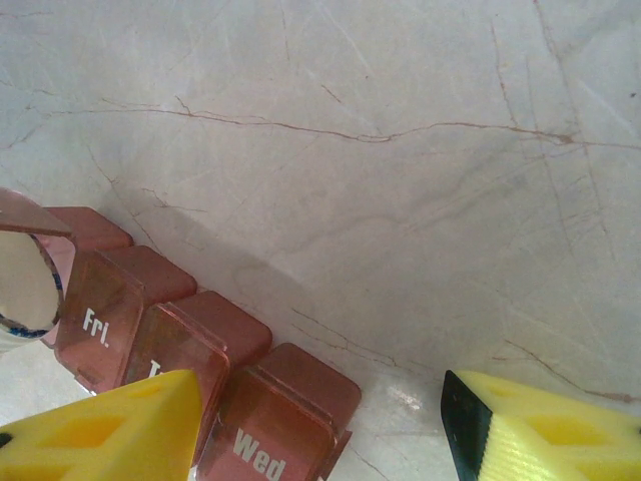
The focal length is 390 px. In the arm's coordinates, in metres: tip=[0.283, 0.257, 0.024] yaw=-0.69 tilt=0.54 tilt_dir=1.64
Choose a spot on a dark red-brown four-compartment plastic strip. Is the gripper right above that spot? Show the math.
Dark red-brown four-compartment plastic strip: at (170, 321)
Where the gripper would land: (322, 390)
Gap right in the image ≈ -0.038 m
Gap up in the image ≈ 0.016 m
Image right, in the arm's axes = (cos(yaw), sin(yaw)) = (cos(-0.69), sin(-0.69)) = (0.771, -0.637)
Image up, in the arm's axes = (-sin(yaw), cos(yaw)) = (0.637, 0.771)
Move = gap right × image right + gap up × image up = -0.038 × (0.771, -0.637) + 0.016 × (0.637, 0.771) = (-0.019, 0.037) m
Goal = tip + move = (0.283, 0.257) + (-0.019, 0.037) = (0.264, 0.294) m
Length of the move = √((-0.019)² + 0.037²) = 0.042 m
Lined up (within 0.02 m)? 0.042 ≥ 0.02, so no
